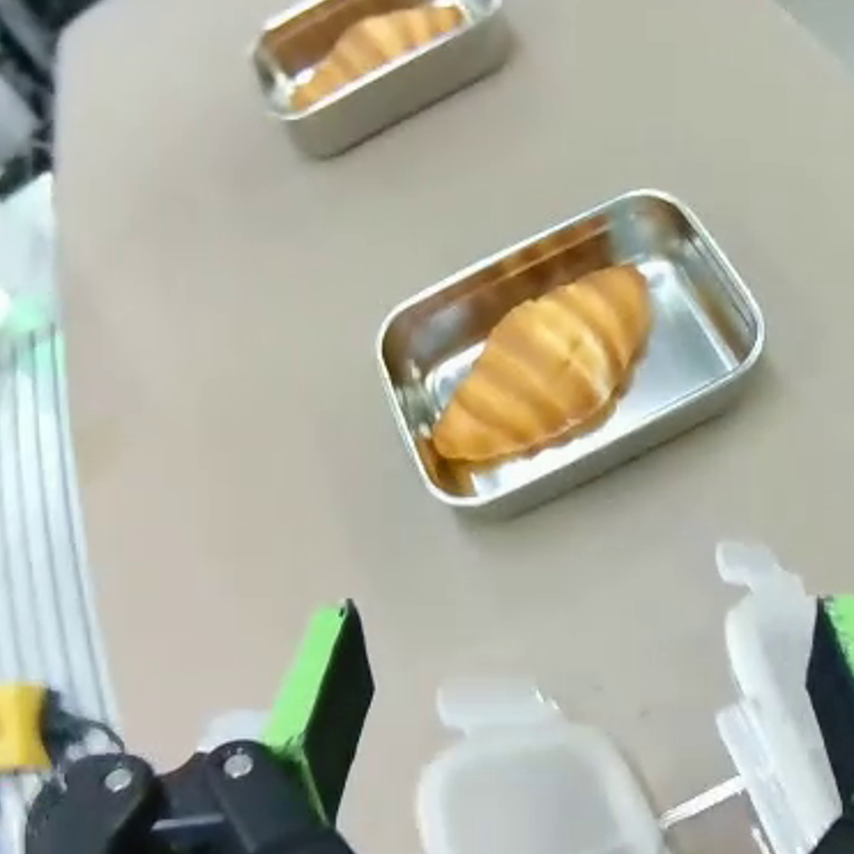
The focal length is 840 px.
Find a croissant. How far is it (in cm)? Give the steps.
Pixel: (553, 364)
Edges: (431, 432), (650, 309)
Apparent size = √((650 − 431)² + (432 − 309)²) = 251 px
True size ≈ 13.6 cm
Distance from the camera = focal length × true size ÷ apparent size = 840 × 13.6 ÷ 251 = 45.5 cm
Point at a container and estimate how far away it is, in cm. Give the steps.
Pixel: (705, 339)
Edges: (516, 246), (623, 460)
Apparent size = √((623 − 516)² + (460 − 246)²) = 239 px
True size ≈ 12.8 cm
Distance from the camera = focal length × true size ÷ apparent size = 840 × 12.8 ÷ 239 = 45.0 cm
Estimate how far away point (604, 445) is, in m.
0.40
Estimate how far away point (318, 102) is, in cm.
54.3
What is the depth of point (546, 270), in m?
0.46
